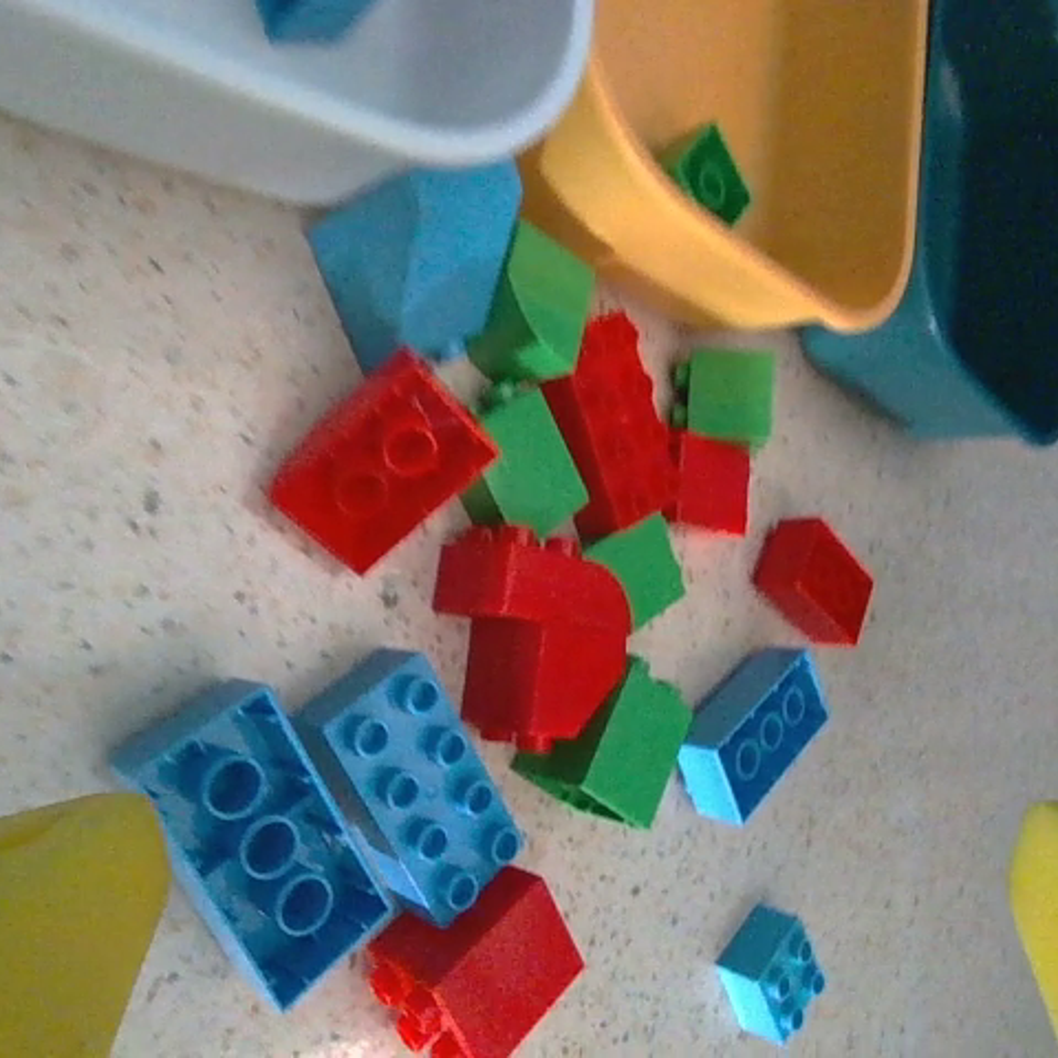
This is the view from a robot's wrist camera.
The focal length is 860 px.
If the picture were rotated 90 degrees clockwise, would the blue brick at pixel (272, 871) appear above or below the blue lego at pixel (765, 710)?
above

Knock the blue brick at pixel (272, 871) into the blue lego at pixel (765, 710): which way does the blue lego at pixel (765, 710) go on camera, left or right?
right

